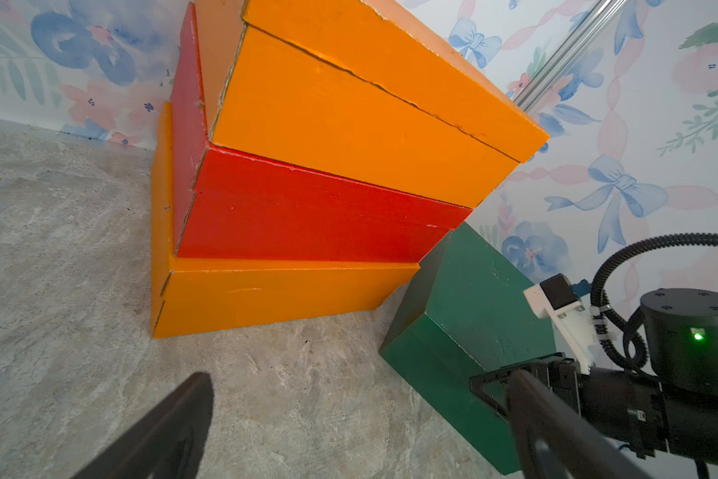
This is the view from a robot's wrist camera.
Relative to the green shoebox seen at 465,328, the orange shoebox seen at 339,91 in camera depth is closer.
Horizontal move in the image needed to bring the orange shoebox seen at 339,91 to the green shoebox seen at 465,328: right.
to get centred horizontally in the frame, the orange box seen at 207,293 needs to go right.
